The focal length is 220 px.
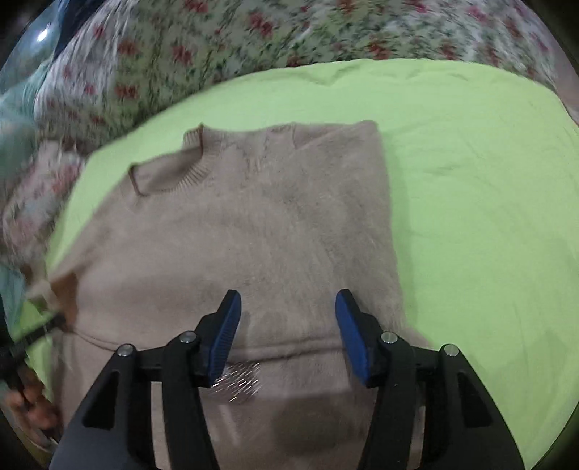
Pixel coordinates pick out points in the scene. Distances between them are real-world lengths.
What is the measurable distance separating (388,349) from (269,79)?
1.194ft

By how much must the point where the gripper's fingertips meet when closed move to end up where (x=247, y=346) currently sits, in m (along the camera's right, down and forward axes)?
(-0.026, 0.035, 0.002)

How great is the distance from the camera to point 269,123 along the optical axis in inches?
9.34

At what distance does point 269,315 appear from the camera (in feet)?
0.454

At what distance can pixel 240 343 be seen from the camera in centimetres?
13.3

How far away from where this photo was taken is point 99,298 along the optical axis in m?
0.172

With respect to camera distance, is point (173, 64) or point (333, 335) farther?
point (173, 64)

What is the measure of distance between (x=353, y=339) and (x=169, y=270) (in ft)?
0.524

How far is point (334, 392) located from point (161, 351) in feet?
0.294

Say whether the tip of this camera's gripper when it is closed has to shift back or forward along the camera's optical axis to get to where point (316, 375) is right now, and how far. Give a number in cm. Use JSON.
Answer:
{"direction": "back", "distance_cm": 2.3}

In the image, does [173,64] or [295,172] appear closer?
[295,172]

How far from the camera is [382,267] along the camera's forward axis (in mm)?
114

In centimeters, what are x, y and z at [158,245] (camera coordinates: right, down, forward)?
(-12.6, 0.8, 19.4)

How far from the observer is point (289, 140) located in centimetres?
19.7

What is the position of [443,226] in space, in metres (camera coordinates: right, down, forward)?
(0.106, -0.007, 0.123)

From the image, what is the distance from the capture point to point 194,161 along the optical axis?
0.229m

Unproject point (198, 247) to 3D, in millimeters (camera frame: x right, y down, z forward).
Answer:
(-76, 9, 182)

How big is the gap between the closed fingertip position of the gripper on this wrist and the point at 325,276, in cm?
2.7

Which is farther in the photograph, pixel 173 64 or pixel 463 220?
pixel 173 64

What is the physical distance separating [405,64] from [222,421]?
48.0cm

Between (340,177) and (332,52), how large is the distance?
27.9cm

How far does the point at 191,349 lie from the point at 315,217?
0.387 feet

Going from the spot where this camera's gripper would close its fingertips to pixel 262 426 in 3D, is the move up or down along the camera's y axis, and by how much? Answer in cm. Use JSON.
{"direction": "down", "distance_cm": 7.7}

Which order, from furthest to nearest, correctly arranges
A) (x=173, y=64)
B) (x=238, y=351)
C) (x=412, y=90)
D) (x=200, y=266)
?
(x=173, y=64), (x=412, y=90), (x=200, y=266), (x=238, y=351)

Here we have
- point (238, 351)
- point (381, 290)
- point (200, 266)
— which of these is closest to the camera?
point (381, 290)

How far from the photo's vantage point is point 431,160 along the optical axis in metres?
0.152

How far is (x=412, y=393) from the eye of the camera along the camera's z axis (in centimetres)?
4.7
